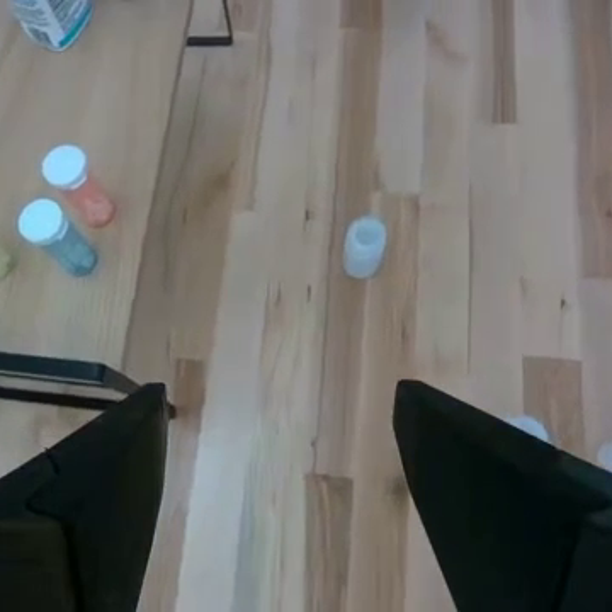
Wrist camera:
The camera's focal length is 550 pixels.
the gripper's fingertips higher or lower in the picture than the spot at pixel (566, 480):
Higher
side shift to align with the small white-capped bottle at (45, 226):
11.7 cm to the left
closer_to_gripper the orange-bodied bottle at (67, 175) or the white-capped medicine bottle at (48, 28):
The orange-bodied bottle
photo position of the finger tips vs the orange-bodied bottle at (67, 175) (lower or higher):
Lower
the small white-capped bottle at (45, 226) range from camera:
31.4 cm
